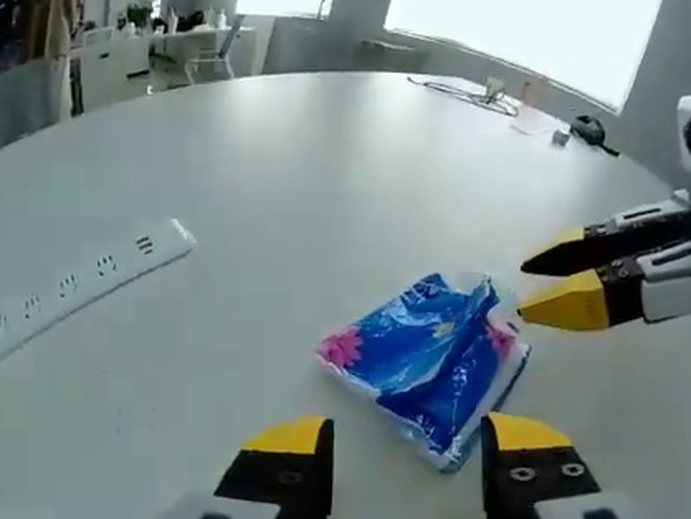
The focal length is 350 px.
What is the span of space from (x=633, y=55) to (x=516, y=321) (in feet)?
6.713

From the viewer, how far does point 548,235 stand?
1.281 feet

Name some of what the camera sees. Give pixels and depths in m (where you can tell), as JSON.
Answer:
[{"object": "white table", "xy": [250, 187], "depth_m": 0.373}, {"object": "white power strip", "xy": [76, 286]}, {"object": "blue tissue pack", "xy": [424, 357], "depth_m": 0.191}]

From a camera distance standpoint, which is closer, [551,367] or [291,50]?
[551,367]

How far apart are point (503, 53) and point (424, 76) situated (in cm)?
96.5

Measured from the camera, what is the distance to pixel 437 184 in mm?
445

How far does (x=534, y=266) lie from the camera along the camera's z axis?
0.640ft

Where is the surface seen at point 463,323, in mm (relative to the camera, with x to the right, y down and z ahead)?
(76, 42, 215)

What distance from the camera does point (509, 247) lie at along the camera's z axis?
0.352 m

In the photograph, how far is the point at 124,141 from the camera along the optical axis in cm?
44.5

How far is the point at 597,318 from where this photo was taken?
5.09 inches

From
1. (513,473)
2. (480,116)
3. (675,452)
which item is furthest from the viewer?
(480,116)

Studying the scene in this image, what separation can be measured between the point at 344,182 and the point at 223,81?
0.606 meters

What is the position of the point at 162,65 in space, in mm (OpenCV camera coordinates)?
(-2708, -2675, 3860)

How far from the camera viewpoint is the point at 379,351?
21.5 centimetres

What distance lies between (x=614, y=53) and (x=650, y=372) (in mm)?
2015

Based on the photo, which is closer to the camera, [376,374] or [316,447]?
[316,447]

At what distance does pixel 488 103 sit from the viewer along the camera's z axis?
1.078 metres
